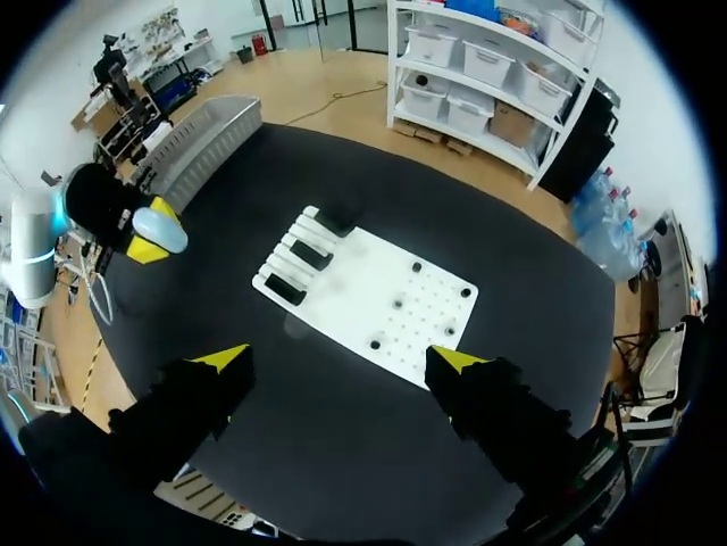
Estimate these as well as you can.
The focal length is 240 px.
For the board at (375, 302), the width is 0.157 meters.
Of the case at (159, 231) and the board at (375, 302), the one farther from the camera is the board.
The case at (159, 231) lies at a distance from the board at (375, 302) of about 0.261 meters.
